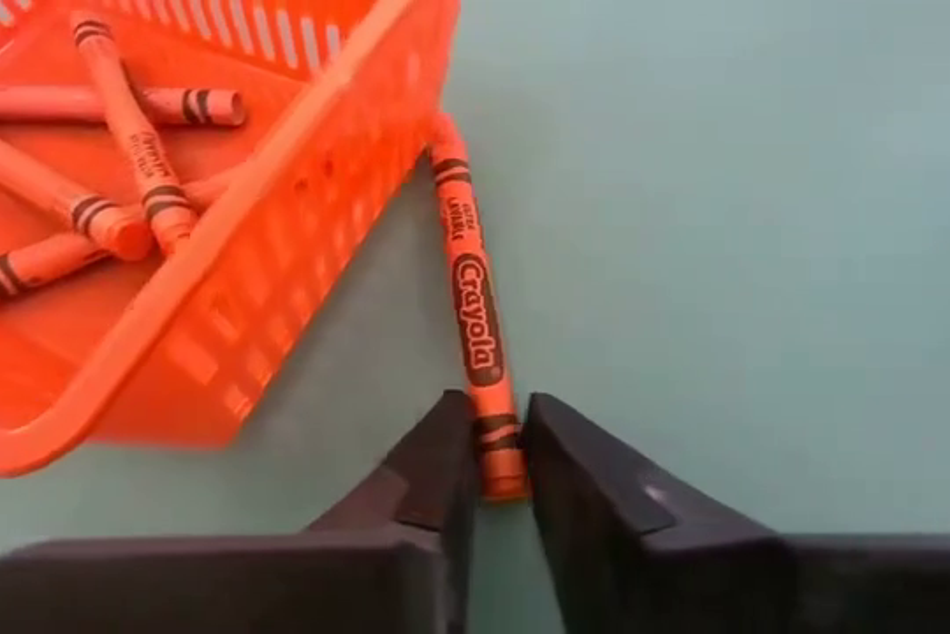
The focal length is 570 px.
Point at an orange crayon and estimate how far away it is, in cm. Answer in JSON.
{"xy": [470, 300], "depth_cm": 10.2}
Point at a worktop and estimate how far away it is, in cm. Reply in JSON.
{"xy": [760, 229], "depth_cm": 11.0}
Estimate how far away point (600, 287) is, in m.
0.11
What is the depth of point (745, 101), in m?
0.12
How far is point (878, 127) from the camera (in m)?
0.12
